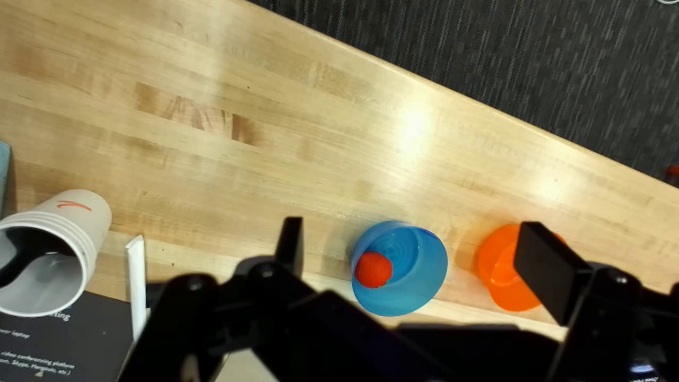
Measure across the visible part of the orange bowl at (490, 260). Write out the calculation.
Physical size: about 11.2 cm
Edges: (492, 231), (514, 311)
Size in the image = sqrt((514 - 492)^2 + (311 - 231)^2) = 83 px
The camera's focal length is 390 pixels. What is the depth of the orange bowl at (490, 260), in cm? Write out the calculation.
Depth = focal length * physical size / size in the image = 390 * 11.2 / 83 = 52.6 cm
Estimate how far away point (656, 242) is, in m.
0.621
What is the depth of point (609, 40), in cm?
169.4
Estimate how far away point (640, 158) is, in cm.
193.1
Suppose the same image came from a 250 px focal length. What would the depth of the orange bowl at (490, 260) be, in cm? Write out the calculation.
Depth = focal length * physical size / size in the image = 250 * 11.2 / 83 = 33.7 cm
